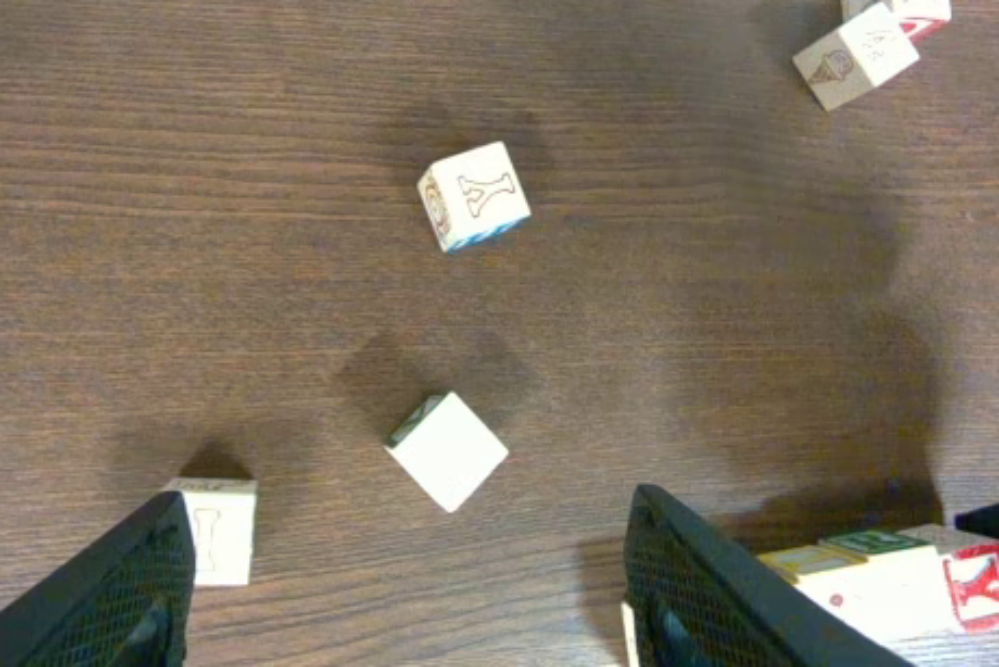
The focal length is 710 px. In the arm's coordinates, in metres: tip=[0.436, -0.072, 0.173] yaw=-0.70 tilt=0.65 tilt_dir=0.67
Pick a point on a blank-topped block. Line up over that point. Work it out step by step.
Blank-topped block: pixel (444, 446)
Spot straight below the gripper: (338, 448)
Gap right in the picture: about 0.035 m
Gap up in the picture: about 0.003 m
Picture right, in the arm's axes = (cos(yaw), sin(yaw)) = (cos(-0.70), sin(-0.70)) = (0.765, -0.644)
Picture up, in the arm's axes = (-sin(yaw), cos(yaw)) = (0.644, 0.765)
Move = gap right * picture right + gap up * picture up = 0.035 * (0.765, -0.644) + 0.003 * (0.644, 0.765) = (0.029, -0.020) m
New position = tip + move = (0.436, -0.072) + (0.029, -0.020) = (0.465, -0.092) m
Distance to move = sqrt(0.029^2 + (-0.020)^2) = 0.035 m
Lined up to begin with (within 0.02 m)? 0.035 >= 0.02, so no
